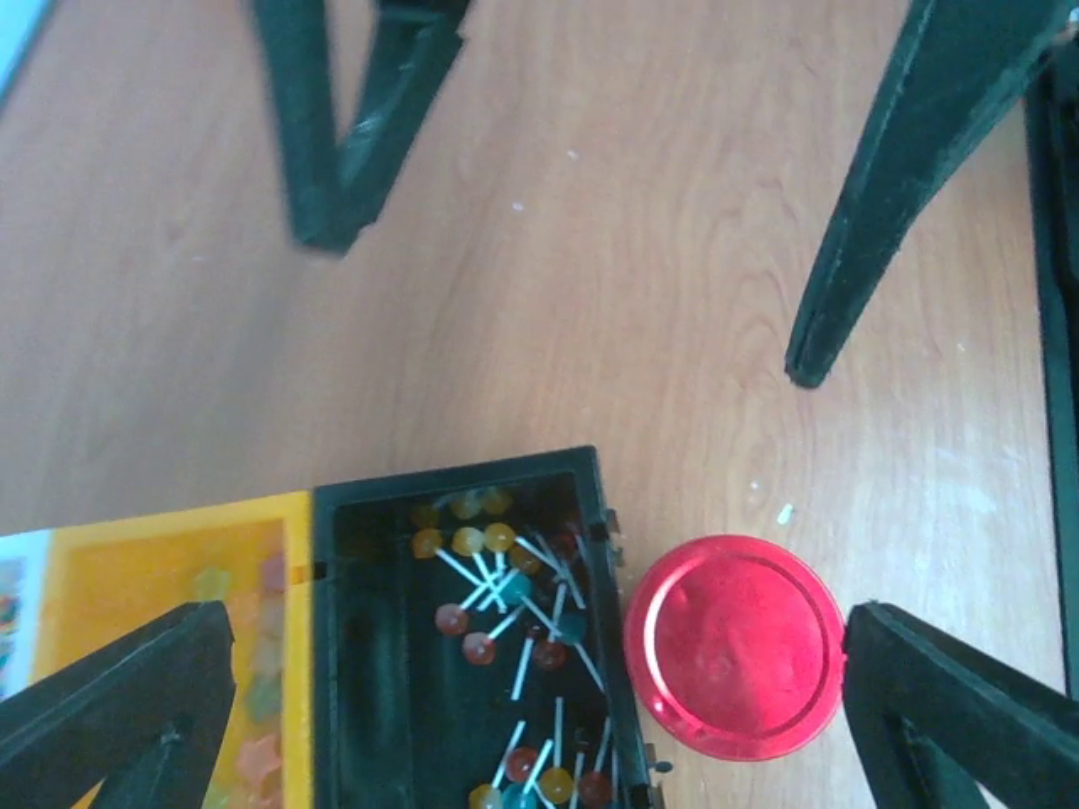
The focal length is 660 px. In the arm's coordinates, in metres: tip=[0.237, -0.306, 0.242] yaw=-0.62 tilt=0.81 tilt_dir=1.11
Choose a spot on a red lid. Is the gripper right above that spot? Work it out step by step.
Red lid: at (732, 624)
Going straight down, the gripper lands at: (605, 651)
Offset right in the image ~ 0.040 m
Offset up in the image ~ 0.008 m
Image right, in the arm's axes = (cos(yaw), sin(yaw)) = (cos(-0.62), sin(-0.62)) = (0.814, -0.581)
Image up, in the arm's axes = (-sin(yaw), cos(yaw)) = (0.581, 0.814)
Move = offset right * image right + offset up * image up = 0.040 * (0.814, -0.581) + 0.008 * (0.581, 0.814) = (0.037, -0.017) m
New position = tip + move = (0.237, -0.306) + (0.037, -0.017) = (0.274, -0.323) m
Distance to move = sqrt(0.037**2 + (-0.017)**2) = 0.041 m
Lined up (within 0.02 m)? 0.041 >= 0.02, so no
